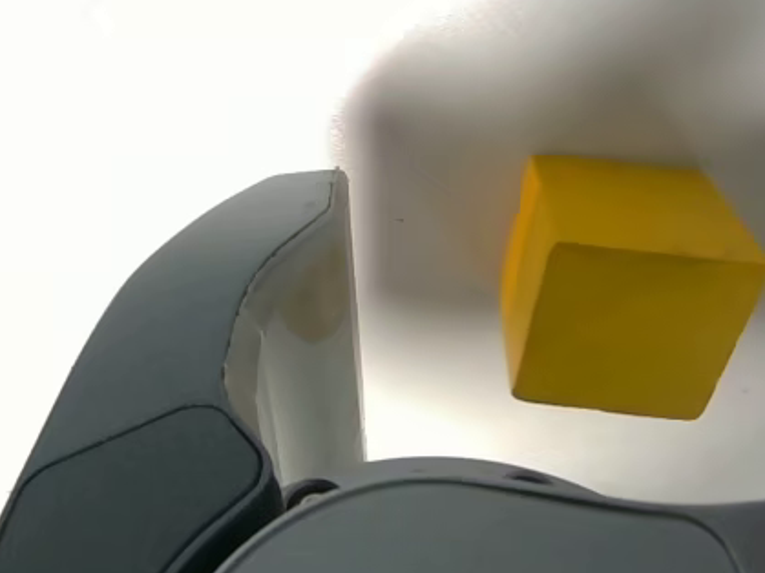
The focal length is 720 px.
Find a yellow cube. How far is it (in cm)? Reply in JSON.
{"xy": [628, 283], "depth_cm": 13.4}
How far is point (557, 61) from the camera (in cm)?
15.3
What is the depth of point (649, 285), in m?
0.133
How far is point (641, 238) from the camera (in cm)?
13.4
